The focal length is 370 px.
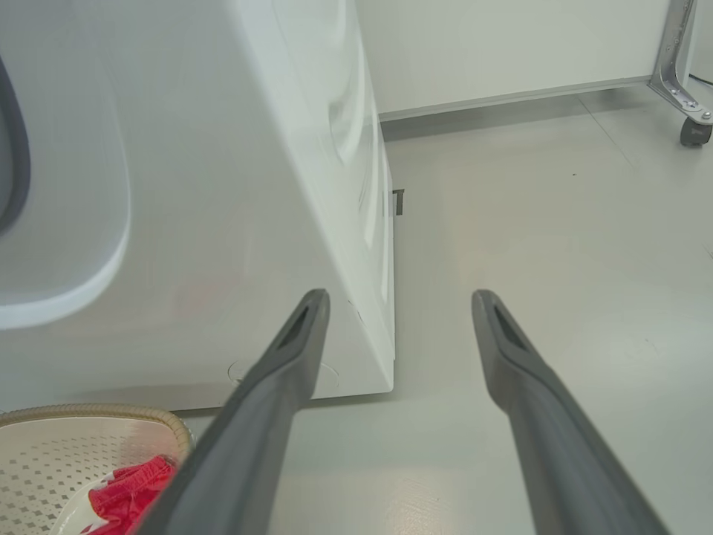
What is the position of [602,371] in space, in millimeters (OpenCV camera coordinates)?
(288, 121, 391)

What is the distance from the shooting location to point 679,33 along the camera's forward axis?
25.67 inches

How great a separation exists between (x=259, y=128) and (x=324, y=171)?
0.063 metres

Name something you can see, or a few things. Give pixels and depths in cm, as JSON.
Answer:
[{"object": "washing machine", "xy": [208, 186], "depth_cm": 22.5}]

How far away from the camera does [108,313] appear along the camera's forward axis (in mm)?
312

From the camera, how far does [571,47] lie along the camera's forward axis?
0.698m

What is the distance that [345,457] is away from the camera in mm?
401

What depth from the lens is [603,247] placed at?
52.2cm

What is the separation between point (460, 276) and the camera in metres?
0.551

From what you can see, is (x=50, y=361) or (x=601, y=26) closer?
(x=50, y=361)

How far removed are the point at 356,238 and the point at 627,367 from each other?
1.151ft

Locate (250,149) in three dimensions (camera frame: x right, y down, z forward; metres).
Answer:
(-0.057, -0.064, 0.208)

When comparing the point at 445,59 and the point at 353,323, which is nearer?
the point at 353,323

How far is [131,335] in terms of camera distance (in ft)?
1.098

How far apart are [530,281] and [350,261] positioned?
33.9 cm

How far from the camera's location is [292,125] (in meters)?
0.207

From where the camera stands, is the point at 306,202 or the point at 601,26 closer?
the point at 306,202

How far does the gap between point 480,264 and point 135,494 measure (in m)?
0.523
